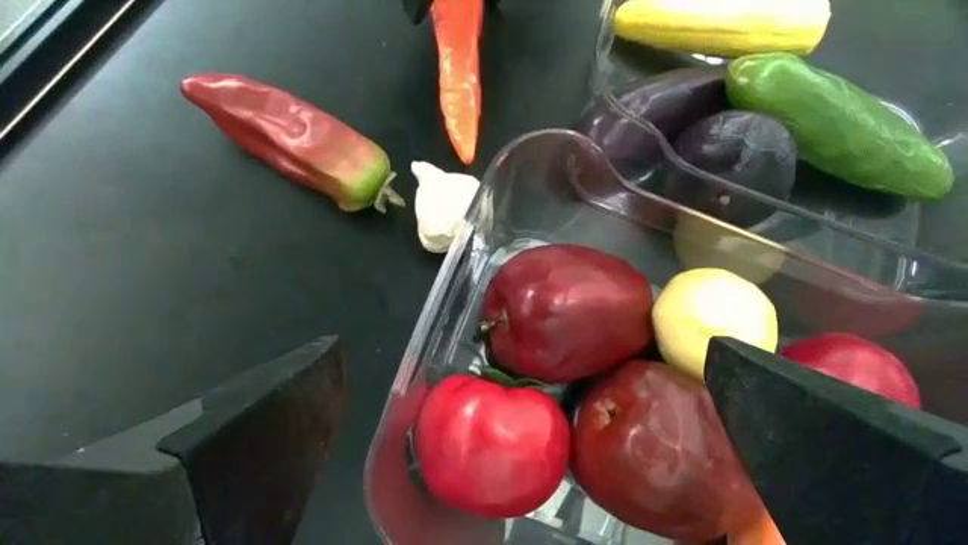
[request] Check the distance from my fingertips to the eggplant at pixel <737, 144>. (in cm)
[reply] 20.2
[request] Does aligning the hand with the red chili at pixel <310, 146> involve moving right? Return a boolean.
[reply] False
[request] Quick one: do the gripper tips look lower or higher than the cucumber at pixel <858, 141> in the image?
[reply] Lower
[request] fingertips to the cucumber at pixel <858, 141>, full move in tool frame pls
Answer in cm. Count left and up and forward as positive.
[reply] -19.7, 3.4, 18.6
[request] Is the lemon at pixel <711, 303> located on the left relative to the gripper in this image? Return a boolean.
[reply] False
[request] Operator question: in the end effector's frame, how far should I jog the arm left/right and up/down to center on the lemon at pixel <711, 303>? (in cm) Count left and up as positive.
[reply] -9.1, -3.1
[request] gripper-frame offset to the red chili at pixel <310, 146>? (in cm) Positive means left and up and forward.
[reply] 10.7, 3.1, 17.6
